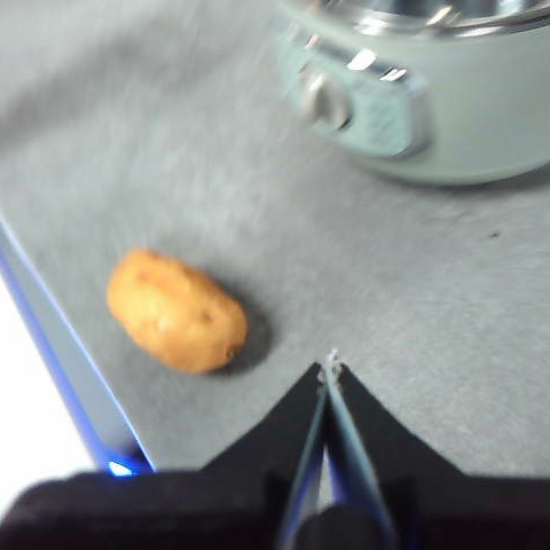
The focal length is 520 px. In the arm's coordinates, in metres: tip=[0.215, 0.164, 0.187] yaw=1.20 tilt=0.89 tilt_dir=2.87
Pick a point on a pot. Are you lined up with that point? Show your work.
Pot: at (495, 103)
Spot straight below the gripper: (368, 475)
Offset right in the picture ≈ 0.077 m
Offset up in the picture ≈ 0.173 m
Picture right, in the arm's axes = (cos(yaw), sin(yaw)) = (cos(1.20), sin(1.20)) = (0.362, 0.932)
Picture up, in the arm's axes = (-sin(yaw), cos(yaw)) = (-0.932, 0.362)
Move = offset right × picture right + offset up × picture up = 0.077 × (0.362, 0.932) + 0.173 × (-0.932, 0.362) = (-0.133, 0.134) m
New position = tip + move = (0.215, 0.164) + (-0.133, 0.134) = (0.082, 0.298) m
Length of the move = √((-0.133)² + 0.134²) = 0.189 m
Lined up (within 0.02 m)? 0.189 ≥ 0.02, so no
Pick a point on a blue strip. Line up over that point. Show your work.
Blue strip: at (37, 332)
Spot straight below the gripper: (368, 475)
Offset right in the picture ≈ -0.233 m
Offset up in the picture ≈ 0.098 m
Picture right, in the arm's axes = (cos(yaw), sin(yaw)) = (cos(1.20), sin(1.20)) = (0.362, 0.932)
Picture up, in the arm's axes = (-sin(yaw), cos(yaw)) = (-0.932, 0.362)
Move = offset right × picture right + offset up × picture up = -0.233 × (0.362, 0.932) + 0.098 × (-0.932, 0.362) = (-0.176, -0.182) m
New position = tip + move = (0.215, 0.164) + (-0.176, -0.182) = (0.039, -0.018) m
Length of the move = √((-0.176)² + (-0.182)²) = 0.253 m
Lined up before moving (within 0.02 m)? 0.253 ≥ 0.02, so no
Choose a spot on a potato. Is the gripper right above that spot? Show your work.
Potato: at (178, 312)
Spot straight below the gripper: (368, 475)
Offset right in the picture ≈ -0.106 m
Offset up in the picture ≈ 0.082 m
Picture right, in the arm's axes = (cos(yaw), sin(yaw)) = (cos(1.20), sin(1.20)) = (0.362, 0.932)
Picture up, in the arm's axes = (-sin(yaw), cos(yaw)) = (-0.932, 0.362)
Move = offset right × picture right + offset up × picture up = -0.106 × (0.362, 0.932) + 0.082 × (-0.932, 0.362) = (-0.115, -0.069) m
New position = tip + move = (0.215, 0.164) + (-0.115, -0.069) = (0.100, 0.095) m
Length of the move = √((-0.115)² + (-0.069)²) = 0.134 m
Lined up (within 0.02 m)? 0.134 ≥ 0.02, so no
